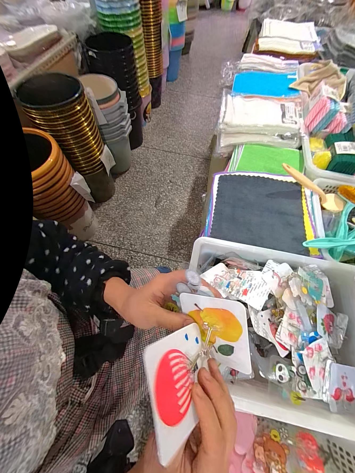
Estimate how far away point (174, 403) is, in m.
0.17
